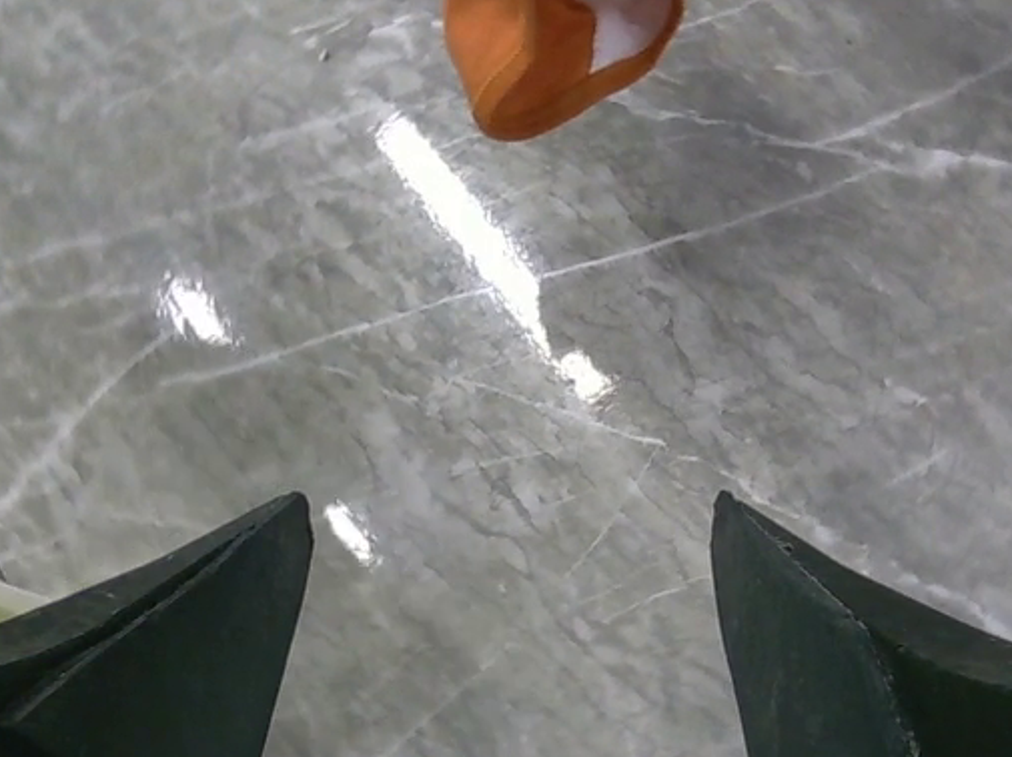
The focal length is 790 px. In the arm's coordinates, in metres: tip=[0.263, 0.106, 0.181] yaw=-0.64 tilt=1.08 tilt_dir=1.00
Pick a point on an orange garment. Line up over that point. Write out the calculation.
Orange garment: at (544, 37)
Going straight down, the gripper lands at: (575, 551)
Offset right in the picture ≈ 0.002 m
Offset up in the picture ≈ 0.130 m
Picture right, in the arm's axes = (cos(yaw), sin(yaw)) = (cos(-0.64), sin(-0.64)) = (0.802, -0.597)
Picture up, in the arm's axes = (-sin(yaw), cos(yaw)) = (0.597, 0.802)
Move = offset right * picture right + offset up * picture up = 0.002 * (0.802, -0.597) + 0.130 * (0.597, 0.802) = (0.079, 0.103) m
Goal = tip + move = (0.263, 0.106) + (0.079, 0.103) = (0.342, 0.209) m
Distance to move = sqrt(0.079^2 + 0.103^2) = 0.130 m
Lined up before moving (within 0.02 m)? 0.130 >= 0.02, so no
